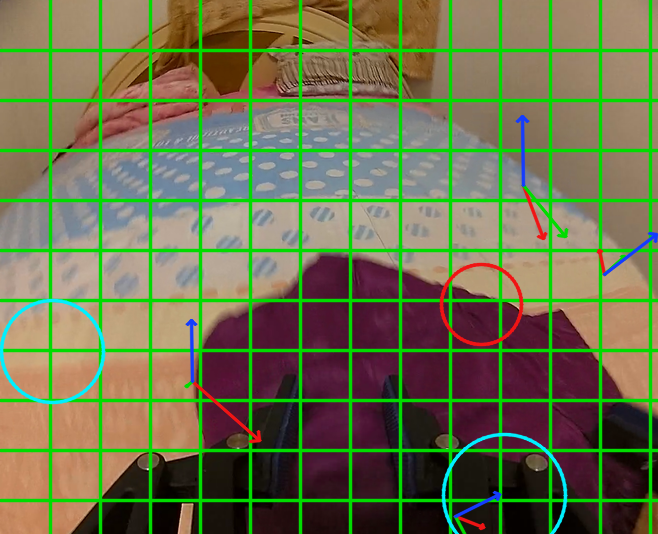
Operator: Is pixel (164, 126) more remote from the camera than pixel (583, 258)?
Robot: Yes
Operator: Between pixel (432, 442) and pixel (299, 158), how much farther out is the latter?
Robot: 46.4cm more distance.
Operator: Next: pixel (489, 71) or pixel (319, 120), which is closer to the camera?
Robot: pixel (319, 120)
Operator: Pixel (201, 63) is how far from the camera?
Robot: Depth: 120.4cm.
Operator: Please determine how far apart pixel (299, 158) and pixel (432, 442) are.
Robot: It's about 53.1cm.
